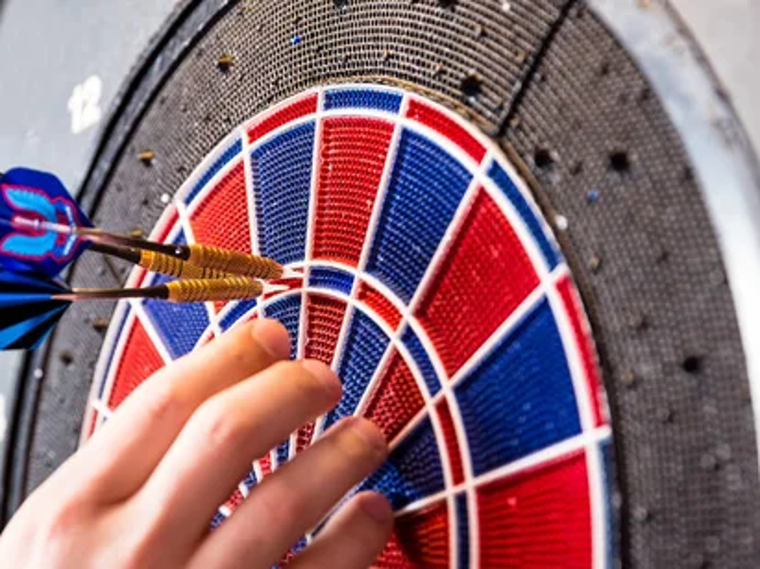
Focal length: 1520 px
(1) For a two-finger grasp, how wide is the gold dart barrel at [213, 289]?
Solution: about 0.008 metres
